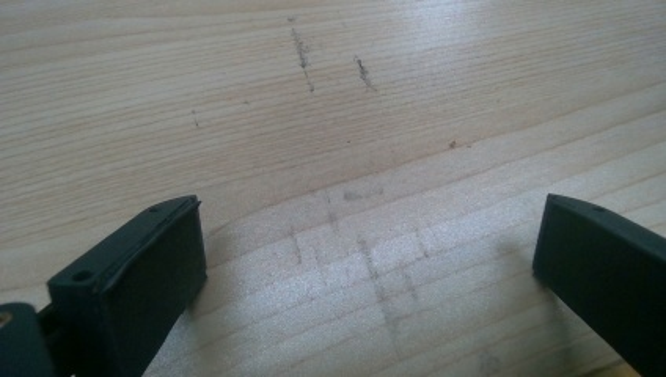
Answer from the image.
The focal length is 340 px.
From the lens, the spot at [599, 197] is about 10.8 cm away.
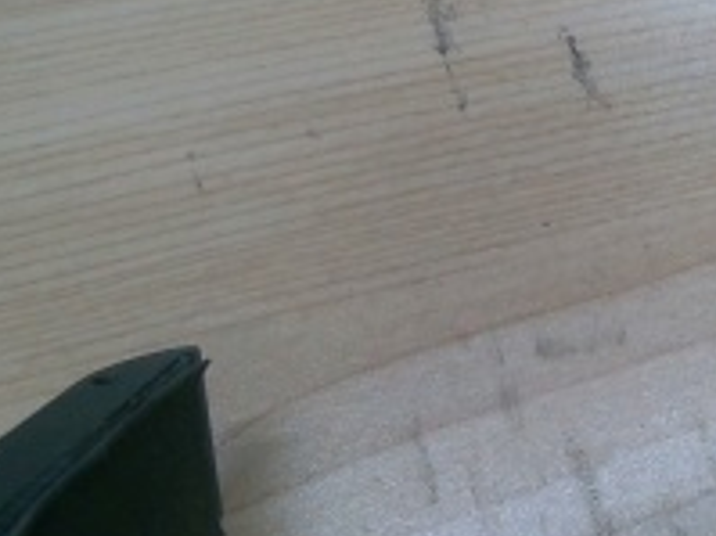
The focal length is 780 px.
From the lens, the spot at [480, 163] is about 12.2 cm away.
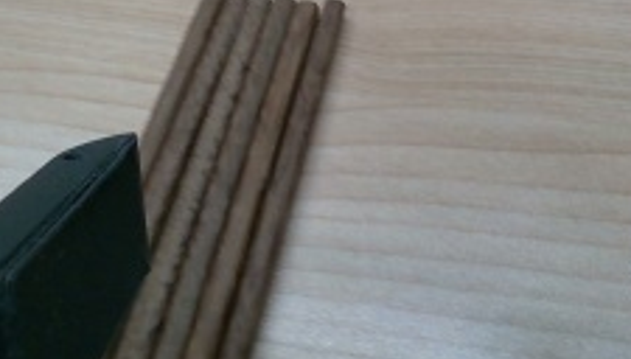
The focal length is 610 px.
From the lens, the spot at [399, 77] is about 16.7 cm away.
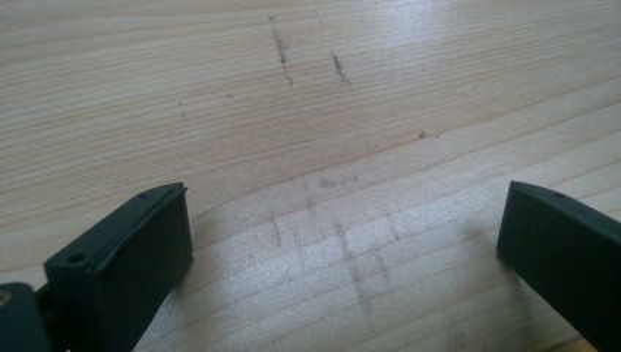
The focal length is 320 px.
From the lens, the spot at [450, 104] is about 12.3 cm away.
